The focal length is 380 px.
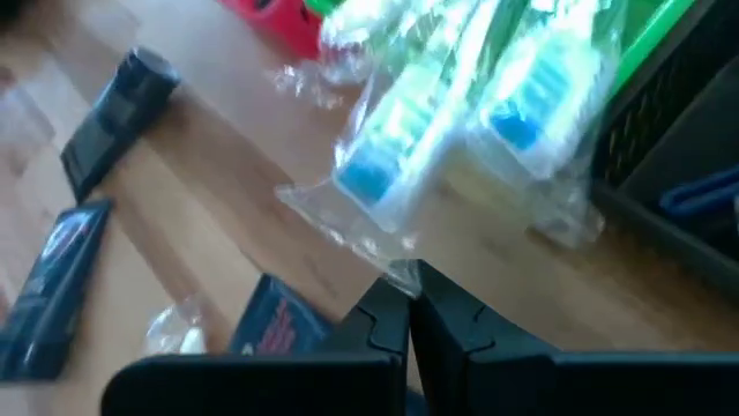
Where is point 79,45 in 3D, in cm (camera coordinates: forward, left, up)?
(28.8, 23.2, 12.6)

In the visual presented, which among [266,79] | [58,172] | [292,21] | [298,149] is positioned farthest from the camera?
[58,172]

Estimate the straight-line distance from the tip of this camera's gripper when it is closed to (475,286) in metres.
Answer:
0.049

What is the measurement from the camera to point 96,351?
19.9cm

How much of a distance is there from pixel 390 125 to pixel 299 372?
2.69 inches

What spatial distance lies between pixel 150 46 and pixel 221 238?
0.164 meters

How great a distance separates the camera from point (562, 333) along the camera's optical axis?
0.133 meters

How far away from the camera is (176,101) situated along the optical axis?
0.769ft

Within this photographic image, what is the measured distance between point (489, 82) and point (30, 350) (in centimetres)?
24.1

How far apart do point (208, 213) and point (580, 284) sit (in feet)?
0.587

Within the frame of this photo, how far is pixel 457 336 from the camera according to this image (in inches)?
2.47

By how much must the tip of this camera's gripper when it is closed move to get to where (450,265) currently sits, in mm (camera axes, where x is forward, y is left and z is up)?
(44, -19, -5)

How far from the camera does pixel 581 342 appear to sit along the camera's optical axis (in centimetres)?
13.1

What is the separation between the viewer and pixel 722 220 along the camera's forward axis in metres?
0.124

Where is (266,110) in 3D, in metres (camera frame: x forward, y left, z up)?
(0.209, 0.062, 0.055)

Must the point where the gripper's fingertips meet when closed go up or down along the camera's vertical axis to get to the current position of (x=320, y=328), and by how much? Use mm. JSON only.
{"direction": "down", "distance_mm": 30}

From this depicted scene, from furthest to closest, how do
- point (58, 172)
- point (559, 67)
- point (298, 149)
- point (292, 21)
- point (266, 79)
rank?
point (58, 172), point (266, 79), point (298, 149), point (292, 21), point (559, 67)

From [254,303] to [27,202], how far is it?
0.206m

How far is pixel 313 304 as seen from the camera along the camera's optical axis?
0.548 ft

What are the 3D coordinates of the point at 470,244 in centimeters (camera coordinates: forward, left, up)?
(15.3, -3.8, -1.5)

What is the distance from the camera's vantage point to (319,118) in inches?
7.70

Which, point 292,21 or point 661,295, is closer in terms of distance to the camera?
point 661,295

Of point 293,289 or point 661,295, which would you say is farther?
point 293,289

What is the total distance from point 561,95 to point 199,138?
20.0 centimetres

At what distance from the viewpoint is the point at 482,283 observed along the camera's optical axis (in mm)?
147

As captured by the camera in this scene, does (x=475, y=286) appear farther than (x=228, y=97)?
No

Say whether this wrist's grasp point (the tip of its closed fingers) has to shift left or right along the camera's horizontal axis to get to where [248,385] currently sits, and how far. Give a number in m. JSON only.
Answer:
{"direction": "left", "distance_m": 0.023}
